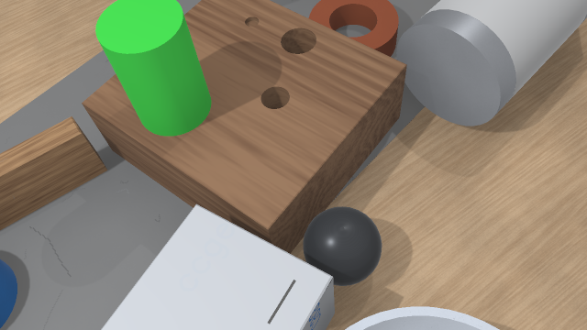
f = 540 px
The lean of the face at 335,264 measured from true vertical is 38 deg.
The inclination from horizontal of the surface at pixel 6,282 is 90 deg.
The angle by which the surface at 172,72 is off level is 90 deg.
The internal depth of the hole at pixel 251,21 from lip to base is 3 mm.
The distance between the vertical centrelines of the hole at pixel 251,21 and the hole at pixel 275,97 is 62 mm.
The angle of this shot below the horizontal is 57 deg.
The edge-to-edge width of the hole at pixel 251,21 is 9 mm.
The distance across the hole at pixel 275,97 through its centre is 16 mm.
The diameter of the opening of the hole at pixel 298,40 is 21 mm.
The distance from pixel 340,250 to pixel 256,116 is 84 mm.
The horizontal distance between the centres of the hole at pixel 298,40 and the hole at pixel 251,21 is 34 mm.
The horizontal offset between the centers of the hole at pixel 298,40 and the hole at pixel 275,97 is 44 mm.
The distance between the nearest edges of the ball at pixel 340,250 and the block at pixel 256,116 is 6 mm.
